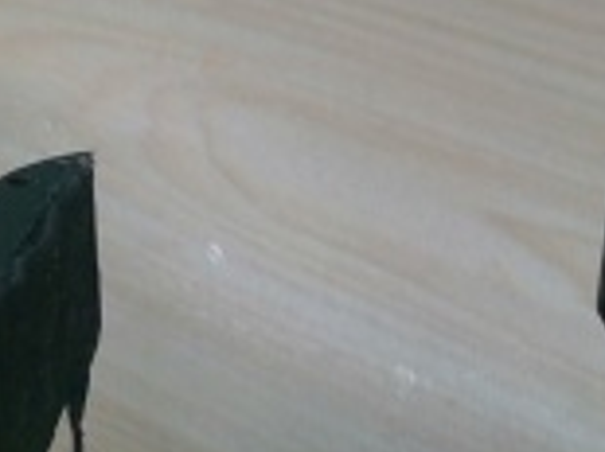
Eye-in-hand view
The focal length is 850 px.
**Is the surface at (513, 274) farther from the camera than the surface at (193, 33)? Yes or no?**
No

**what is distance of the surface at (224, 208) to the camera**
18.0 cm

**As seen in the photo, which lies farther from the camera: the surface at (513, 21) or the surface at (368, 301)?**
The surface at (513, 21)

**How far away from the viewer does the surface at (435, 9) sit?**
21.6 cm

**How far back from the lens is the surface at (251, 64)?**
20.3 cm

